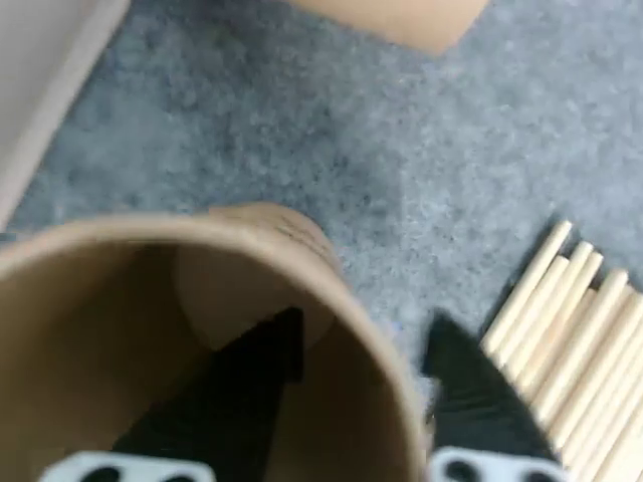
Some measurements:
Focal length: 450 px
Which of point <466, 350> and point <120, 193> is at the greater distance from the camera? -> point <120, 193>
Which of point <161, 460> and point <462, 46> is at the greater distance from the camera? -> point <462, 46>
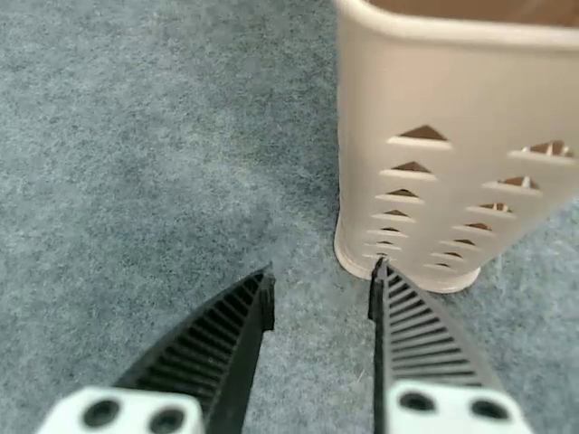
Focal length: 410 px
Which of point <53, 320> and point <163, 101> is at the greater distance from the camera? -> point <163, 101>
Which of point <186, 29> and point <511, 106> is at the greater distance from the camera? -> point <186, 29>
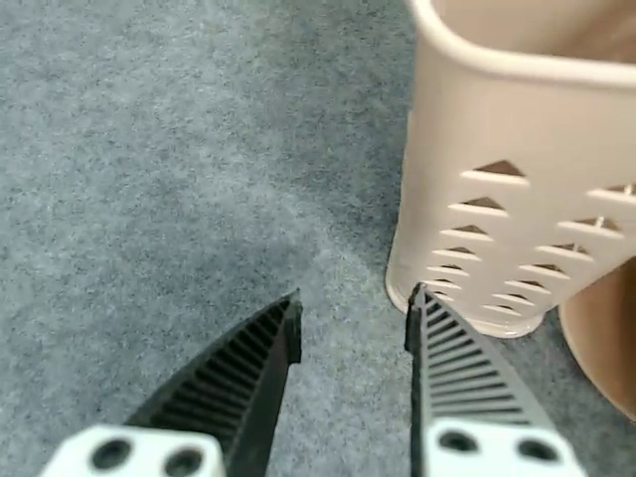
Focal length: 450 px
Which of point <592, 94> and point <388, 99> is at the greater distance from the camera? -> point <388, 99>
Which of point <289, 144> and point <430, 182> is at the greater distance from the camera? -> point <289, 144>
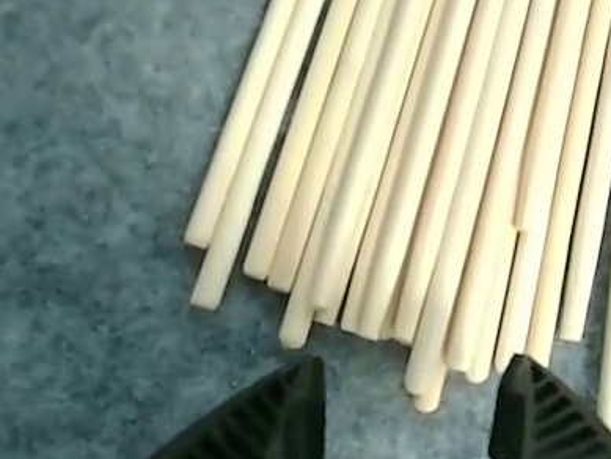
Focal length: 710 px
Which of point <236, 38> and point <481, 407> is at the greater distance from the camera? -> point <236, 38>
Which of point <80, 368> and point <545, 385> is at the greater distance from the camera? -> point <80, 368>
